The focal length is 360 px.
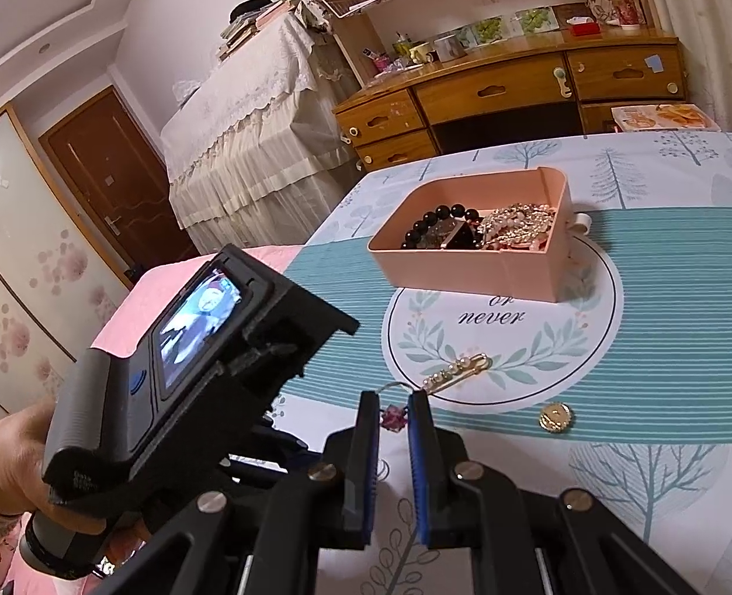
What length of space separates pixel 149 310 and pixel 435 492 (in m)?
1.462

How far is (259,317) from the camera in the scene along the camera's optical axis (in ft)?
0.334

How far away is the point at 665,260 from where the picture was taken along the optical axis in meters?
0.210

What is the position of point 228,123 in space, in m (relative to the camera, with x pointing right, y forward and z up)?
(-0.691, 1.529, 0.857)

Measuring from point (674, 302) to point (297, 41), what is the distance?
1508 mm

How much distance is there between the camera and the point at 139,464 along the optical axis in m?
0.086

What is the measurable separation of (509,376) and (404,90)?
1.087 meters

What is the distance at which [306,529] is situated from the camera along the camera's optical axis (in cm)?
6.0

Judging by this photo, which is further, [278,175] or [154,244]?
[154,244]

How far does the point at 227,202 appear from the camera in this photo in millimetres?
1781

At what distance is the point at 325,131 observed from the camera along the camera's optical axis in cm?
133.2

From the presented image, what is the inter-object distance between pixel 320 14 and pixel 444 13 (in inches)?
20.73

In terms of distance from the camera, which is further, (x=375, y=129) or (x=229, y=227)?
(x=229, y=227)

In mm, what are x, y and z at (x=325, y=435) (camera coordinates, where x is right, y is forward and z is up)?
(-33, 263, -107)

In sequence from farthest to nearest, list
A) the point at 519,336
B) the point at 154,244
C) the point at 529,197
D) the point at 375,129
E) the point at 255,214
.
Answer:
the point at 154,244
the point at 255,214
the point at 375,129
the point at 529,197
the point at 519,336

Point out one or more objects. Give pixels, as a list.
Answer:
- red charm (394,415)

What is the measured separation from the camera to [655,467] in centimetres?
12.8

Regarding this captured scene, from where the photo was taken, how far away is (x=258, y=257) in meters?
0.969
